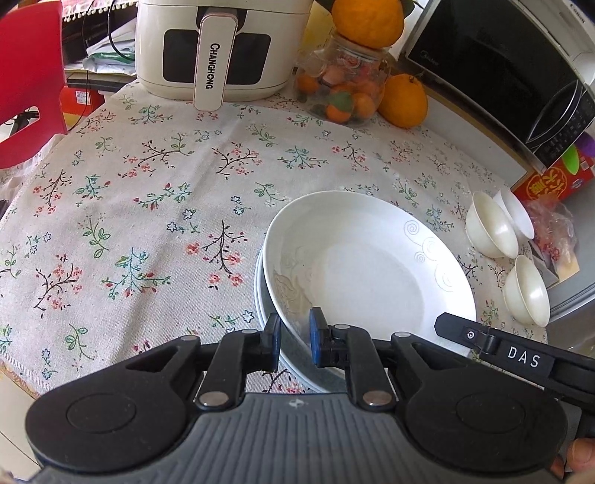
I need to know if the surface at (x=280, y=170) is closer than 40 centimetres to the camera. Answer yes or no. yes
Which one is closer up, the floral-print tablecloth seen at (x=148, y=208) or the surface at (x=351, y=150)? the floral-print tablecloth seen at (x=148, y=208)
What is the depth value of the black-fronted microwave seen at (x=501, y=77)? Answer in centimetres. 34.0 centimetres
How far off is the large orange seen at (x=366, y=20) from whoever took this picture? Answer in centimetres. 23.8 centimetres
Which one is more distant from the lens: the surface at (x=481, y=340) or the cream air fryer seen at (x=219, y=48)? the cream air fryer seen at (x=219, y=48)
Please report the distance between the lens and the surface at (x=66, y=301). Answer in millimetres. 165 millimetres
